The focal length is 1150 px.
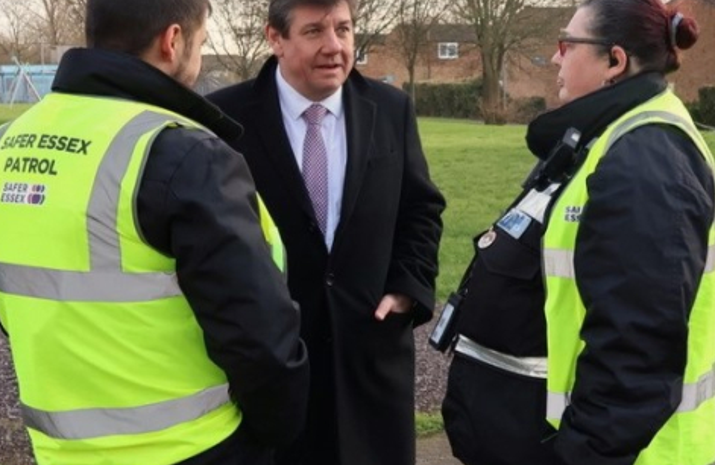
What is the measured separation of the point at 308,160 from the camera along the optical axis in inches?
130

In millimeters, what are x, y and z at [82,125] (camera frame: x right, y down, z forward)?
(-531, -207, 2228)

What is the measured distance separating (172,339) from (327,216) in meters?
1.12

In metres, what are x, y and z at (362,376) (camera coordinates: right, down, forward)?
(0.01, 0.41, 3.25)

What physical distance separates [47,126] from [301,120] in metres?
1.13

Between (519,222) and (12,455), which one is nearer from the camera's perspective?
(519,222)

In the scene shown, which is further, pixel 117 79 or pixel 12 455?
pixel 12 455

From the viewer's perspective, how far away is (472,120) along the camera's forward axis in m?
45.7

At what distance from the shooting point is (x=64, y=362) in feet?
7.36

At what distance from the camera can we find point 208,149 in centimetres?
219

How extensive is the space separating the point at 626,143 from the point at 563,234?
23 cm

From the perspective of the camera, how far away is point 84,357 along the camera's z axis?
2215 mm

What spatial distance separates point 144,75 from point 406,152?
1293 millimetres

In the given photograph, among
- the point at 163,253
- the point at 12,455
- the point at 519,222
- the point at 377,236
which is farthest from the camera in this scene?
the point at 12,455

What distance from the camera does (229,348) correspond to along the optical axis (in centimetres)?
220

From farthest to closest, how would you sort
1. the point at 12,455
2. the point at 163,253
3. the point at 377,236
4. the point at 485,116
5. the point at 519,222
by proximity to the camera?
1. the point at 485,116
2. the point at 12,455
3. the point at 377,236
4. the point at 519,222
5. the point at 163,253

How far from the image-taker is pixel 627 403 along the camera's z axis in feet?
7.71

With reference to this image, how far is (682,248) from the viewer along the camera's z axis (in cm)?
237

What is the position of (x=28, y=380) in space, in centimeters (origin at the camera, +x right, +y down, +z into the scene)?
(-67, 30, 232)

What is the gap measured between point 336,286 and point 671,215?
1.11 meters

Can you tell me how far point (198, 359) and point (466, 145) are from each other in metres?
23.0

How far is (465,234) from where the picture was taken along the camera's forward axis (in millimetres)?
11817

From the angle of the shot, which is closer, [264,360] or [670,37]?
[264,360]
